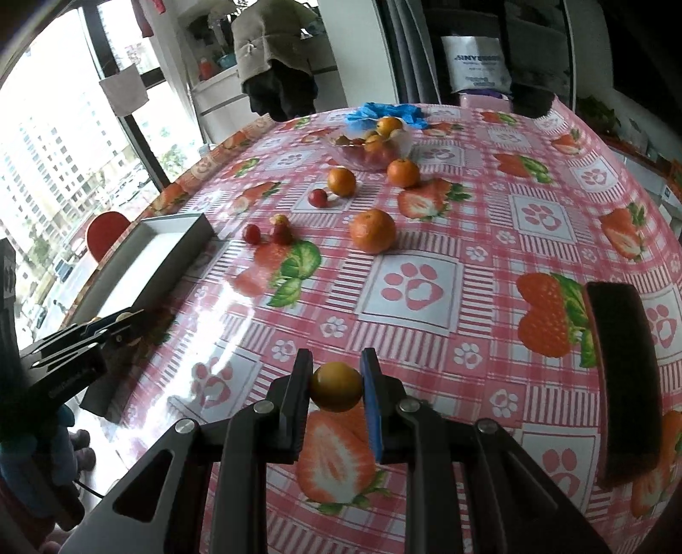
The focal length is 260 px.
more remote of the spot at x=293, y=144 and the spot at x=359, y=456 ... spot at x=293, y=144
foreground pick, the spot at x=235, y=378 vs the spot at x=443, y=235 ... spot at x=235, y=378
est. distance the spot at x=443, y=235 to the spot at x=359, y=456 (metres) ... 0.19
the spot at x=176, y=157 depth value (metres) ... 1.63
depth reading for the spot at x=173, y=104 (metres) ... 1.33
